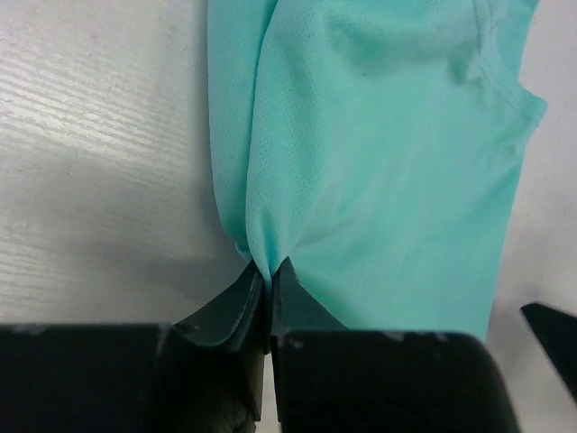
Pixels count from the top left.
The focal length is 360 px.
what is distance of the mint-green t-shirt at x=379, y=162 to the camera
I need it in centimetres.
It's about 20.5 cm away.
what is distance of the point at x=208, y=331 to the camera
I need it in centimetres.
It's about 7.2 cm away.
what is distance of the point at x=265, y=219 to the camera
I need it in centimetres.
It's about 14.6 cm away.
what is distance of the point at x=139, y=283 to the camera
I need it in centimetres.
It's about 14.6 cm away.
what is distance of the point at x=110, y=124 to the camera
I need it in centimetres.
It's about 13.3 cm away.
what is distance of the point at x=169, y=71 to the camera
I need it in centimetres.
It's about 14.2 cm away.
